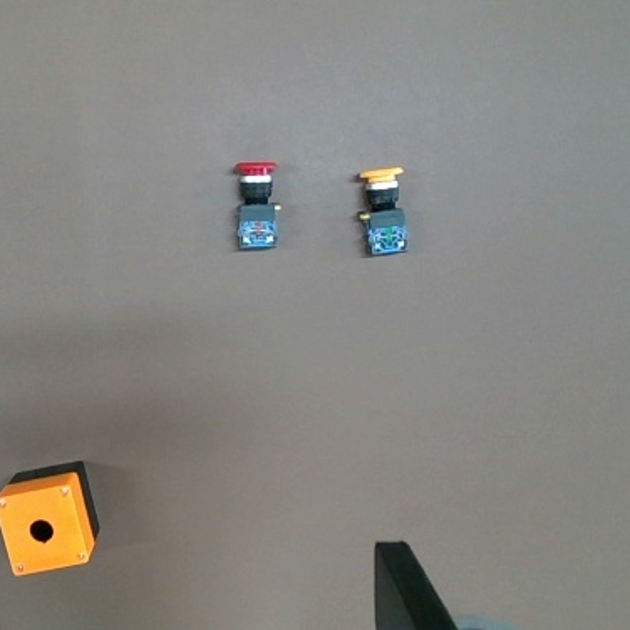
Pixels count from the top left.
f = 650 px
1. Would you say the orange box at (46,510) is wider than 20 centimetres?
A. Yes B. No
B
